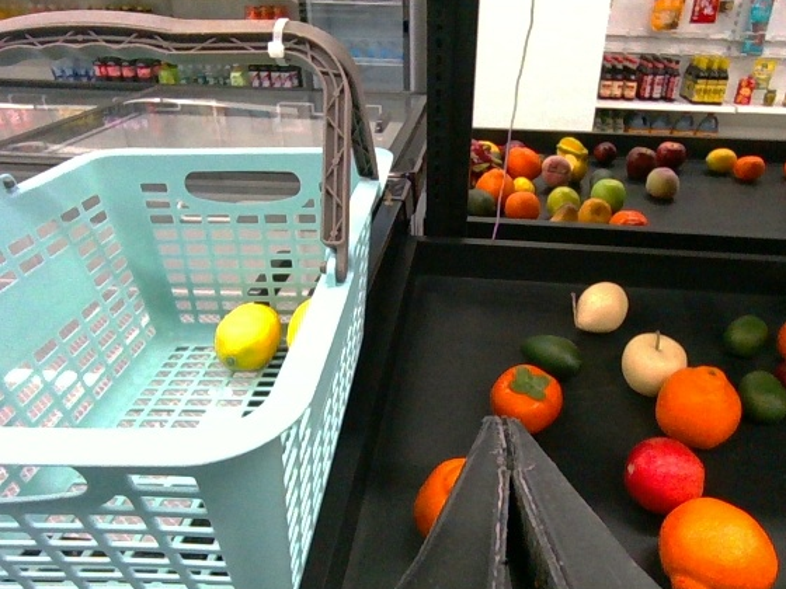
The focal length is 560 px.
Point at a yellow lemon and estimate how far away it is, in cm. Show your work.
Pixel: (249, 335)
Endpoints: (247, 303), (247, 370)
Apparent size = 370 - 303 = 67 px
Physical size ≈ 6.3 cm
Depth = focal length * physical size / apparent size = 560 * 6.3 / 67 = 52.7 cm
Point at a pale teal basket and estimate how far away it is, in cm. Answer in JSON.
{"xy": [184, 455], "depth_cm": 18.4}
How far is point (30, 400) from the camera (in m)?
0.397
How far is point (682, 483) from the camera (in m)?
0.551
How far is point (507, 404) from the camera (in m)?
0.661
